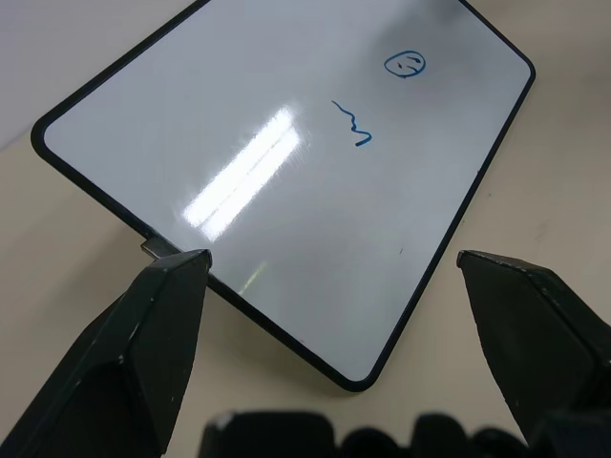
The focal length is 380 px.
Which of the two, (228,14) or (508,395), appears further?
(228,14)

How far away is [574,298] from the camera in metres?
0.069

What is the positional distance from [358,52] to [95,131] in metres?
0.165

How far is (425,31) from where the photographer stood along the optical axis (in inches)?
10.63

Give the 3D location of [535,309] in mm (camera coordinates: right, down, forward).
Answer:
(44, 15, 72)

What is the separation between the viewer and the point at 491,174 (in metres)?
0.254

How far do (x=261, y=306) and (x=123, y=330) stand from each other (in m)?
0.116

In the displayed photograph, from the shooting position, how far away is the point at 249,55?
21.3cm

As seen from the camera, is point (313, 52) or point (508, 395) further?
point (313, 52)

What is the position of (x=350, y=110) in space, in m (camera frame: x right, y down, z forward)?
(0.027, -0.073, 0.227)

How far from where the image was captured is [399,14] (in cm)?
26.7

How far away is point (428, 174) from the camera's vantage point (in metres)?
0.229

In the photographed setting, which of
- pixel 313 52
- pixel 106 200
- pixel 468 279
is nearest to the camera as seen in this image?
pixel 468 279

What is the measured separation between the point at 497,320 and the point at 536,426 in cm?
2.2

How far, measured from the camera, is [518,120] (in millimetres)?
274

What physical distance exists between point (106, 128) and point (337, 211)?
0.119 m

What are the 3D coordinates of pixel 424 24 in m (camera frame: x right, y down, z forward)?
(0.087, -0.151, 0.272)

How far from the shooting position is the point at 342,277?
0.192m

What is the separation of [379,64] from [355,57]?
0.056 ft

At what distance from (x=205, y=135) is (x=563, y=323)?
169 mm

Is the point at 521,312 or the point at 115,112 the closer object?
the point at 521,312

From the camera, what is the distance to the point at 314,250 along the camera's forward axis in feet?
0.630

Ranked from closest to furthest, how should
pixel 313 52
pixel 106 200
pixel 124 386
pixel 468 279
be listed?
pixel 124 386
pixel 468 279
pixel 106 200
pixel 313 52
